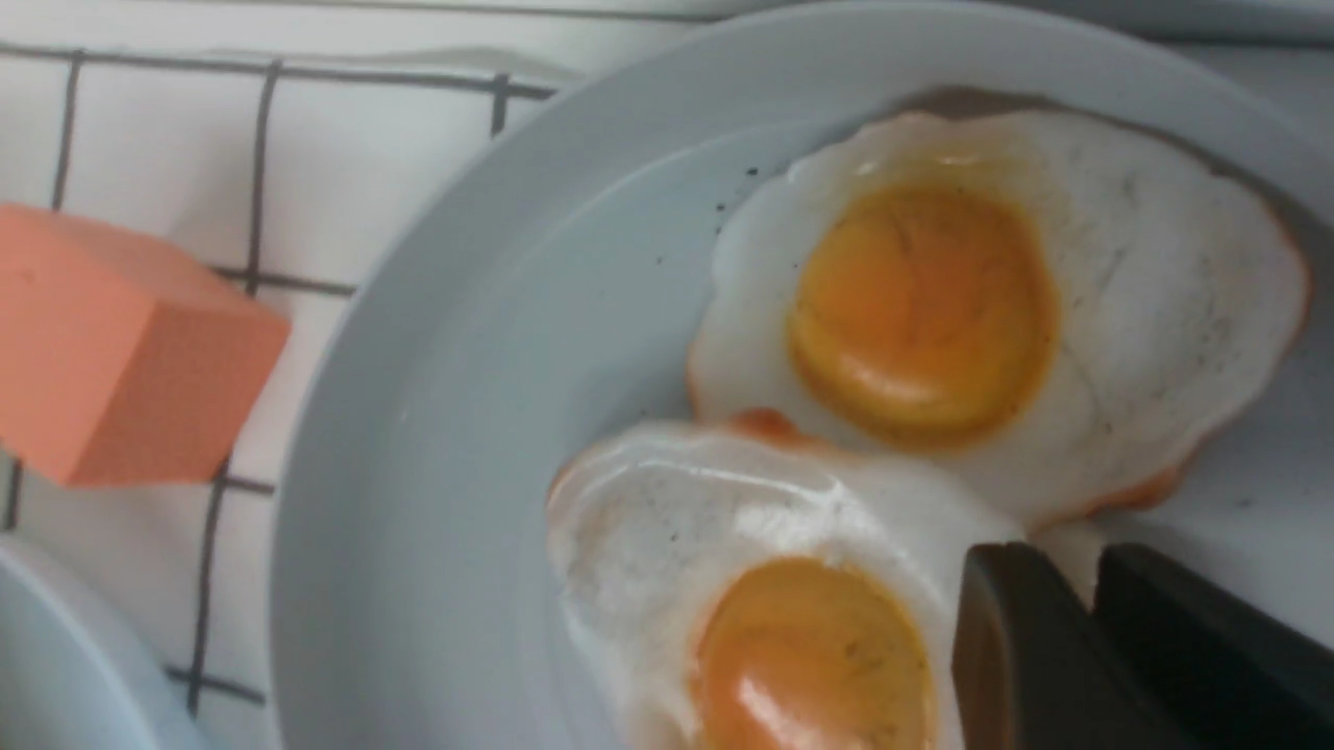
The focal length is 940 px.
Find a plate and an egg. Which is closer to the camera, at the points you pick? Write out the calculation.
Plate: at (507, 352), depth: about 17.9 cm
Egg: at (1007, 308), depth: about 13.5 cm
Comparison: 13.5 < 17.9
Answer: egg
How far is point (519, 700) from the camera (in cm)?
17.8
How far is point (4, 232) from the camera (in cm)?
16.7
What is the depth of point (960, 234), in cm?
13.8
